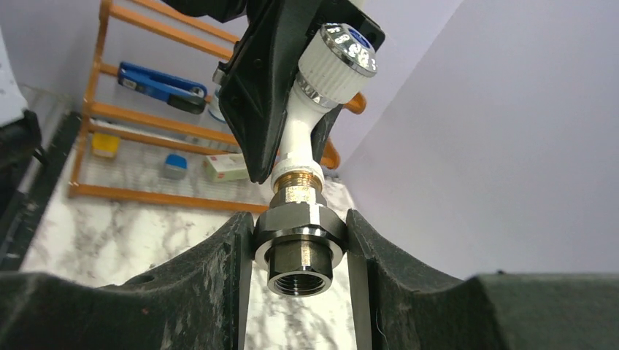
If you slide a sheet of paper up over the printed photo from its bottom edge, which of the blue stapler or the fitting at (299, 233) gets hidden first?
The fitting.
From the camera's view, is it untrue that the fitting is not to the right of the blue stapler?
Yes.
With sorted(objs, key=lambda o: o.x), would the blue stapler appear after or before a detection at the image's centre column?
Before.
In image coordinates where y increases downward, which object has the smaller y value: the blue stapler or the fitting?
The blue stapler.
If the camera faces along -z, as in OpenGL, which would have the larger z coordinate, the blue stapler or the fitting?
The fitting.
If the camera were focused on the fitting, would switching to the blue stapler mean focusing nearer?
No.
